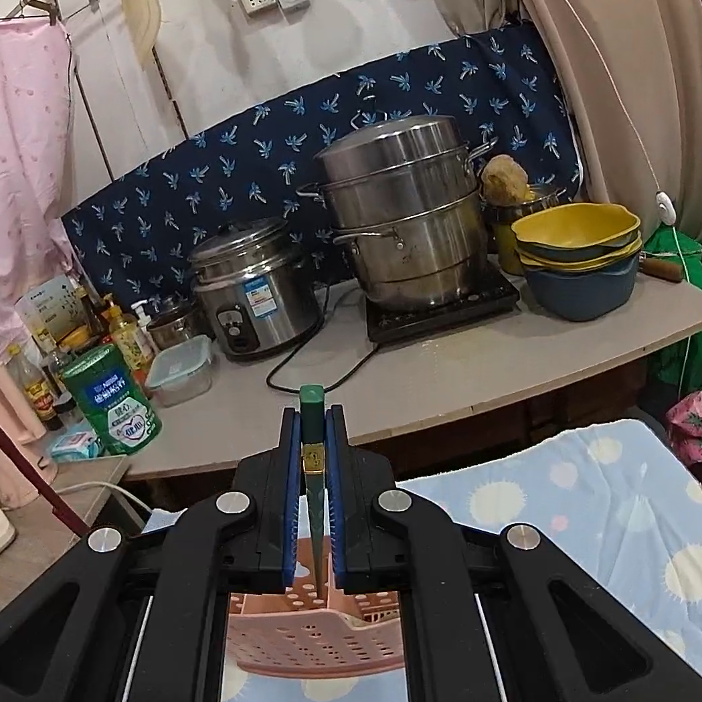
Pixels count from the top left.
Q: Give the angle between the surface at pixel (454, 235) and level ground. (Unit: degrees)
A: 88
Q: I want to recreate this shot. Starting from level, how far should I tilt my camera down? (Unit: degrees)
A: 30
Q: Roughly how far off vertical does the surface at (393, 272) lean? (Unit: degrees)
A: 2
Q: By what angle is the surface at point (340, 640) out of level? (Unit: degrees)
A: 89
